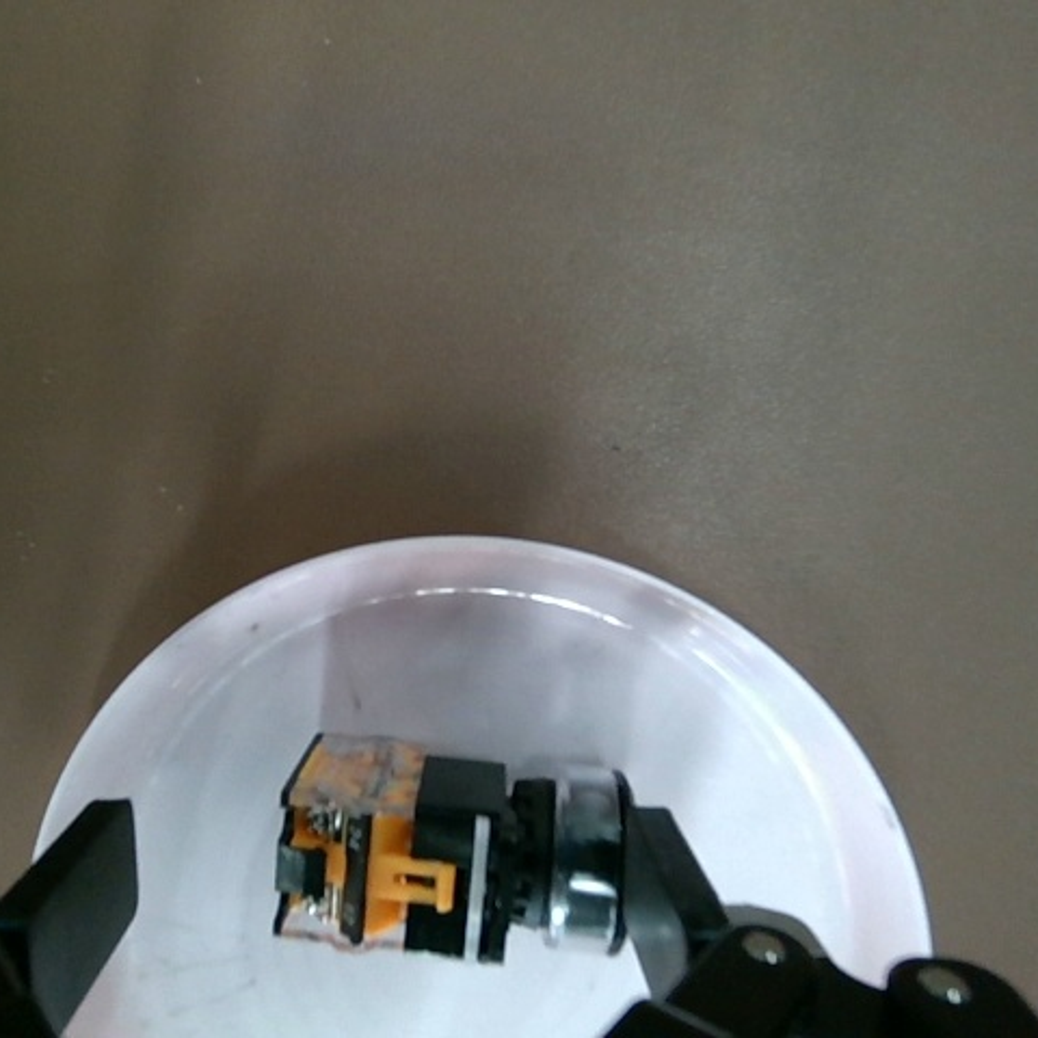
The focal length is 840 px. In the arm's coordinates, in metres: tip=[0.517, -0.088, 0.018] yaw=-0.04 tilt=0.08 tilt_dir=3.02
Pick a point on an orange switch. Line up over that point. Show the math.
Orange switch: at (394, 846)
Spot straight below the gripper: (389, 827)
Gap right in the picture ≈ 0.003 m
Gap up in the picture ≈ 0.003 m
Picture right, in the arm's axes = (cos(yaw), sin(yaw)) = (cos(-0.04), sin(-0.04)) = (0.999, -0.040)
Picture up, in the arm's axes = (-sin(yaw), cos(yaw)) = (0.040, 0.999)
Move = gap right * picture right + gap up * picture up = 0.003 * (0.999, -0.040) + 0.003 * (0.040, 0.999) = (0.003, 0.003) m
Target = tip + move = (0.517, -0.088) + (0.003, 0.003) = (0.520, -0.085) m
Length of the move = sqrt(0.003^2 + 0.003^2) = 0.004 m
Lined up before the move (within 0.02 m)? 0.004 < 0.02, so yes
